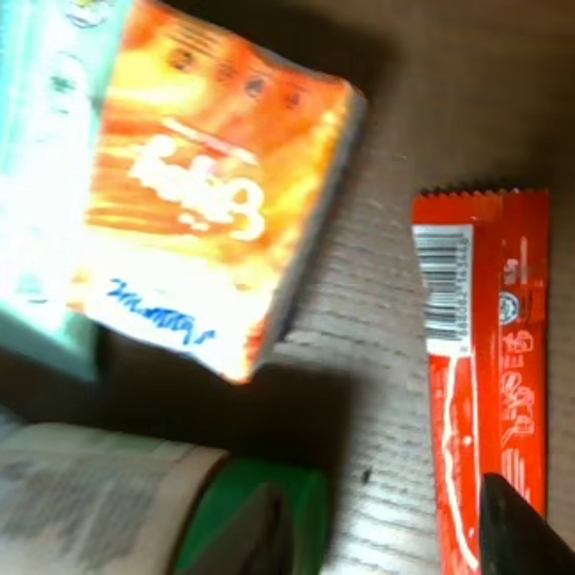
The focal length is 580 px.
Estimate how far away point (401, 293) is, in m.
0.156
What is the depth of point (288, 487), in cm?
14.7
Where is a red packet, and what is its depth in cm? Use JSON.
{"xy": [478, 229], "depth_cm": 14.1}
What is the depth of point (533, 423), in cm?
15.0
